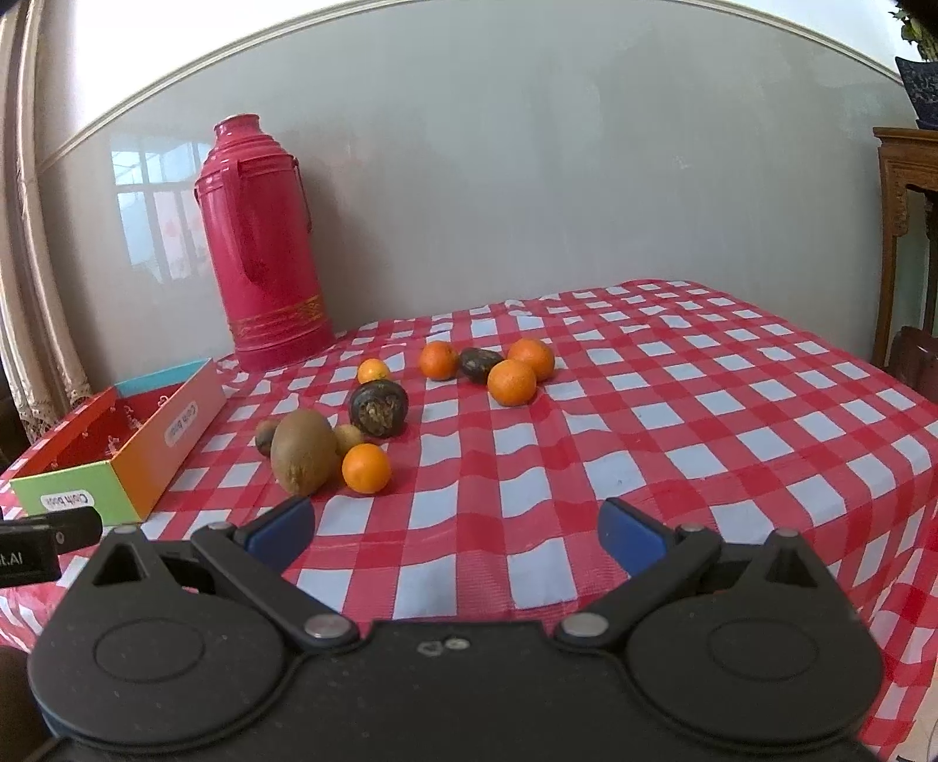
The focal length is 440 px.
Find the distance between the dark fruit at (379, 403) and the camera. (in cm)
about 33.0 cm

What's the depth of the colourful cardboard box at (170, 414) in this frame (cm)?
about 34.5 cm

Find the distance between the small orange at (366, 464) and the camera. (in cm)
about 26.6 cm

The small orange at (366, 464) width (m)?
about 0.032 m

